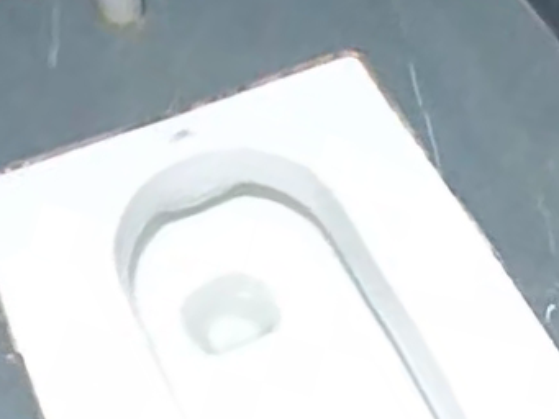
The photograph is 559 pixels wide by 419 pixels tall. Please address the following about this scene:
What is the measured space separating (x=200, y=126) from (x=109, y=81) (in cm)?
11.1

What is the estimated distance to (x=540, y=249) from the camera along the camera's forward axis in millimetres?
934

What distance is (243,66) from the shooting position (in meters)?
1.059

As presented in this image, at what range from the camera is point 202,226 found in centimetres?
111.8

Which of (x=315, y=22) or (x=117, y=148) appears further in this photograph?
(x=315, y=22)

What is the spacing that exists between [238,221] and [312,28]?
0.231 metres

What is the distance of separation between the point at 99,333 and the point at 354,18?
1.457 feet

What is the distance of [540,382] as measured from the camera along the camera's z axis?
862 mm

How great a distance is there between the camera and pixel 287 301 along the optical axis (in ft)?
3.616

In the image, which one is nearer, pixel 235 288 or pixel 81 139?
pixel 81 139

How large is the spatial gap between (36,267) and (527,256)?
0.459 meters

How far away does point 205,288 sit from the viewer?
3.562 ft

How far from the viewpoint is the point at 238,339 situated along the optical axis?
1.069 m

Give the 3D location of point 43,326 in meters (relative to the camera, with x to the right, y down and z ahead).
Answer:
(-0.213, 0.106, 0.884)

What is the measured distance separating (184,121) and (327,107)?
0.147 meters

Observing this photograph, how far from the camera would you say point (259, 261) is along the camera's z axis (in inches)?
44.11

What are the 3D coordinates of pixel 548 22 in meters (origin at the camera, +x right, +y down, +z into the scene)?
(0.290, -0.201, 1.077)

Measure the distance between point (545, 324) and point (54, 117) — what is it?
0.520m

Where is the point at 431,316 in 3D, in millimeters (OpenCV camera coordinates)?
(140, 99, 903)

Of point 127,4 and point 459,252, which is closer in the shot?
point 459,252

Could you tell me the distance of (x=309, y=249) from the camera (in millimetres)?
1139
